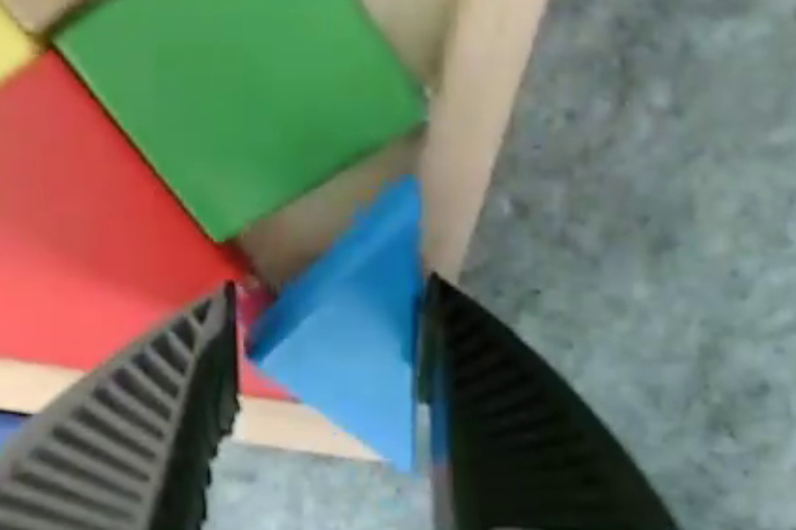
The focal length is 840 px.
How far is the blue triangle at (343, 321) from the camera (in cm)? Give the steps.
Actual span ≈ 2.5 cm
Endpoints: (258, 319), (419, 324)
Span in pixels = sqrt((419 - 258)^2 + (324 - 319)^2) = 161 px
Distance = focal length * actual span / span in pixels = 840 * 2.5 / 161 = 13.0 cm
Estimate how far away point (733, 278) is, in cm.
14.1
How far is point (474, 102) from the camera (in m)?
0.12
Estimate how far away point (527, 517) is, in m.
0.08
